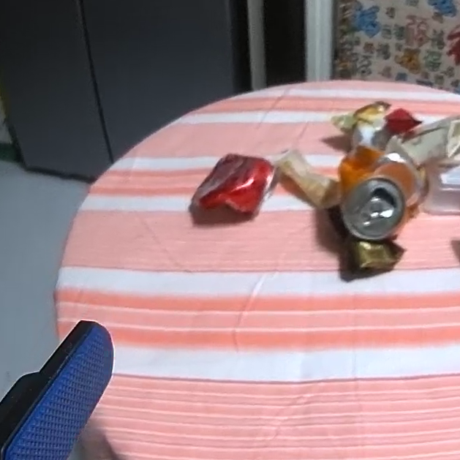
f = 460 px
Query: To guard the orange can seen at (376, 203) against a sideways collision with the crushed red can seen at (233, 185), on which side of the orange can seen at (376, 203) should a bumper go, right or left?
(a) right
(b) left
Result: (b)
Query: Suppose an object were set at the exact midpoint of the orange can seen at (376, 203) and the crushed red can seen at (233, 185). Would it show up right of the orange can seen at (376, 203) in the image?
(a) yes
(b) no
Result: (b)
